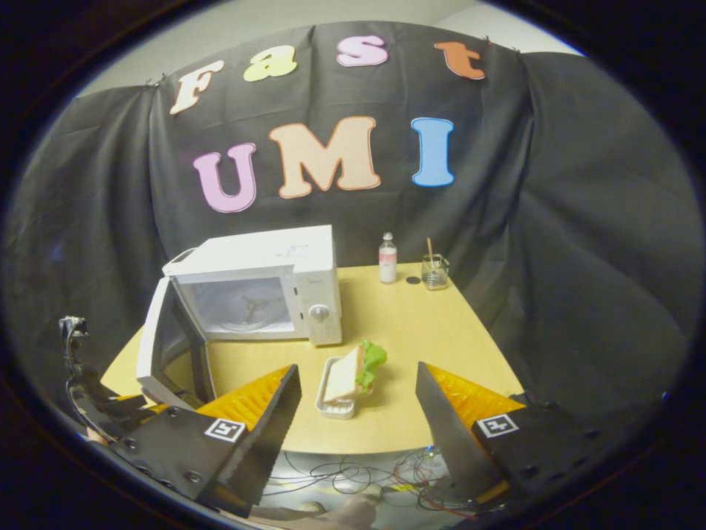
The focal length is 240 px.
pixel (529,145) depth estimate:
0.64 m
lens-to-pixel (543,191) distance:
0.64 m
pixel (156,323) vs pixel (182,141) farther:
Pixel (182,141)
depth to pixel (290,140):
0.69 m
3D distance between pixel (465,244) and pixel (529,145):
0.60 m
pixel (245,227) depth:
0.86 m
